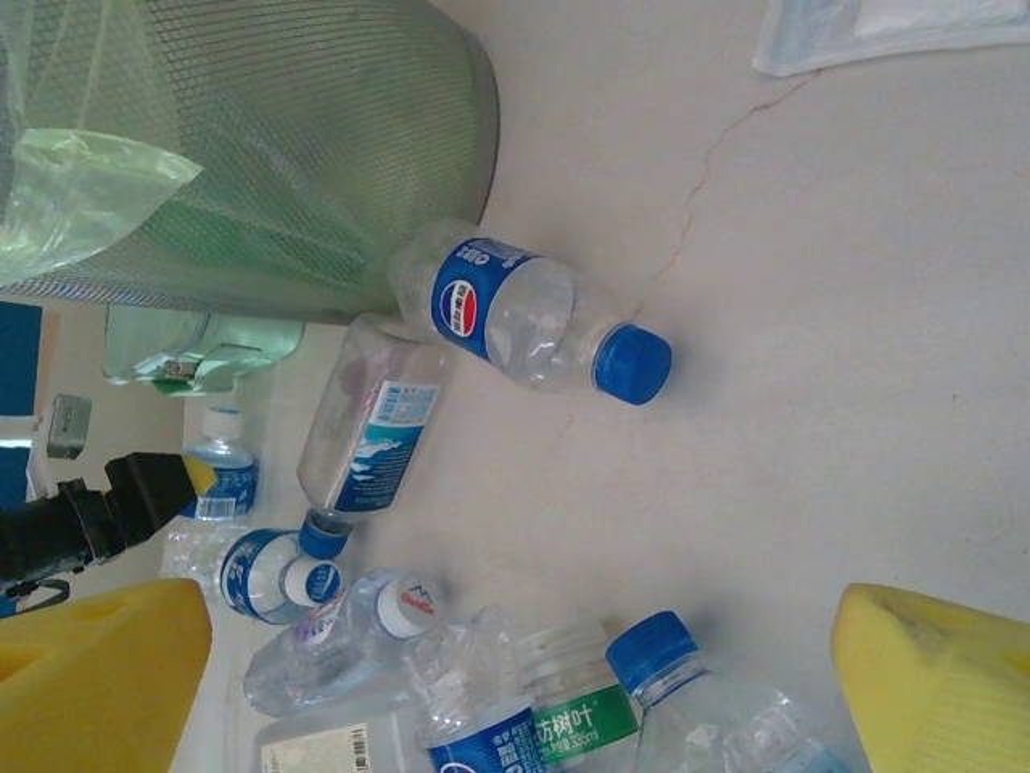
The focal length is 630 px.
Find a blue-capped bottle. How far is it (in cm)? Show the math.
Location: (509, 305)
Opposite edges: (503, 370), (557, 261)
Size in pixels = sqrt((557 - 503)^2 + (370 - 261)^2) = 122 px
Real size: about 5.4 cm
Depth = focal length * real size / size in pixels = 630 * 5.4 / 122 = 27.9 cm
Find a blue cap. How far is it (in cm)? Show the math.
Location: (634, 358)
Opposite edges: (599, 349), (665, 379)
Size in pixels = sqrt((665 - 599)^2 + (379 - 349)^2) = 72 px
Real size: about 3.0 cm
Depth = focal length * real size / size in pixels = 630 * 3.0 / 72 = 26.2 cm
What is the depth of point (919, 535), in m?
0.207
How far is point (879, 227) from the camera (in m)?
0.223
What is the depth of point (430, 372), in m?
0.363
